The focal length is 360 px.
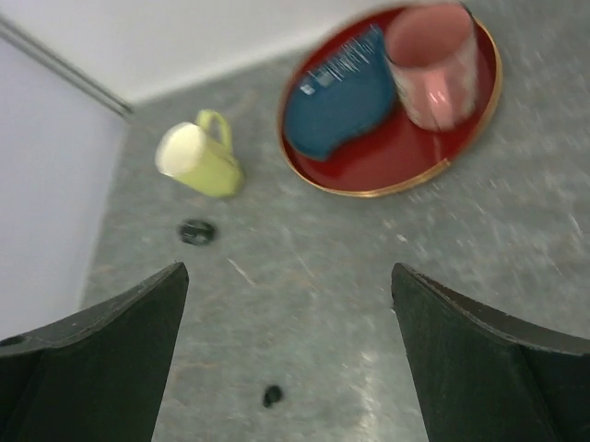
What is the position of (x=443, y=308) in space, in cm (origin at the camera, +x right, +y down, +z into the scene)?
(4.1, 2.4, 9.8)

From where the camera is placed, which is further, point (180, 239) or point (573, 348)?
point (180, 239)

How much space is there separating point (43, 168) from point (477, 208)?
77.9 cm

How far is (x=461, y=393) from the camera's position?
0.292ft

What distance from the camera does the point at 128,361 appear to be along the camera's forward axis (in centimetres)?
9.6

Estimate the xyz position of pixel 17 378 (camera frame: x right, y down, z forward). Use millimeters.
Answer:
(-44, 25, 57)

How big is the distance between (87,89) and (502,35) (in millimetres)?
803

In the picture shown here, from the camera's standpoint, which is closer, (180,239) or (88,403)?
(88,403)

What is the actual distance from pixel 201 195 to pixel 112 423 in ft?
1.81

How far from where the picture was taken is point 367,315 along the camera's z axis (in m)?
0.42

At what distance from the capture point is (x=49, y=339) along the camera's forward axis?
7.5 centimetres

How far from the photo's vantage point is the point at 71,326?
8.4cm

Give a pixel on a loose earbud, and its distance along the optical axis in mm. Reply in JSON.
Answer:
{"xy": [271, 396], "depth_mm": 434}

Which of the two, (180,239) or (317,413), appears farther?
(180,239)

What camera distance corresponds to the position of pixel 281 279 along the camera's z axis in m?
0.49

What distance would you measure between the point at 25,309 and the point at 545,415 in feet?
2.71

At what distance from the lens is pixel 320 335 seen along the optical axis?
440 millimetres

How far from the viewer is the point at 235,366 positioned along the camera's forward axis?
481mm
